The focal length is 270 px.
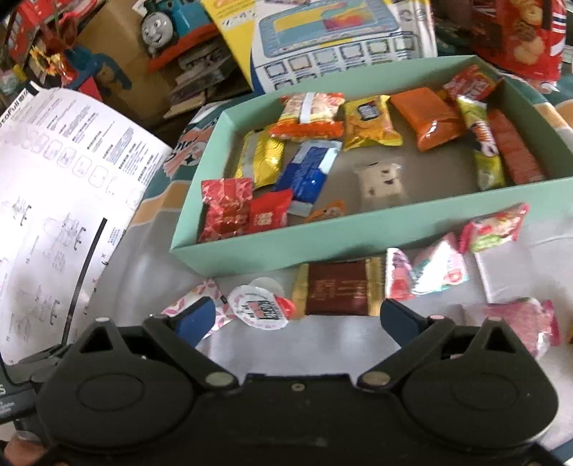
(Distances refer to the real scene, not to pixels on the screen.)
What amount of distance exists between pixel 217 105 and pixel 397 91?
38.8 cm

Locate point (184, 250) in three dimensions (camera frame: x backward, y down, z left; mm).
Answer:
(-223, 12, 100)

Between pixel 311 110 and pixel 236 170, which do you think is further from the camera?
pixel 236 170

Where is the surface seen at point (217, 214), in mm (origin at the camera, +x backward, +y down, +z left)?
(-269, -23, 84)

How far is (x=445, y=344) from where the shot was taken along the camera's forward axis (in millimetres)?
70

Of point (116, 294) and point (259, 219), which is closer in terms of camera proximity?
point (259, 219)

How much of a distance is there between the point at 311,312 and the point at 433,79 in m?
0.33

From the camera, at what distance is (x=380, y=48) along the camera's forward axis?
0.31 metres

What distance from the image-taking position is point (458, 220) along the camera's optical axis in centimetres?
17.2

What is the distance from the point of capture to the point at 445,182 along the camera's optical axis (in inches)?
8.75

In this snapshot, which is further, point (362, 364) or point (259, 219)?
point (259, 219)

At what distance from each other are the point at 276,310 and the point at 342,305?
5.1 cm

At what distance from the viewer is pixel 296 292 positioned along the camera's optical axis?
0.22 meters

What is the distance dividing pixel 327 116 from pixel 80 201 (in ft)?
1.40

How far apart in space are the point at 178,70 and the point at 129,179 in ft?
1.27

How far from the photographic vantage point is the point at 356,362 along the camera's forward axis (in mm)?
177

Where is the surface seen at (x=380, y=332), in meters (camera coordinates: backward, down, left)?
(-0.182, 0.071, -0.062)

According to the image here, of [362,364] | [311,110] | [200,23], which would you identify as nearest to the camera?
[362,364]

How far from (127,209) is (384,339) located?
46.9 cm

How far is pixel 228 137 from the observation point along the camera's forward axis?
35.8cm

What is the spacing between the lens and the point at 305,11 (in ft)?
0.89

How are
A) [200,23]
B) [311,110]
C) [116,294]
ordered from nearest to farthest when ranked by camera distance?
1. [311,110]
2. [116,294]
3. [200,23]

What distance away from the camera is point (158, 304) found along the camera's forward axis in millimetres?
273
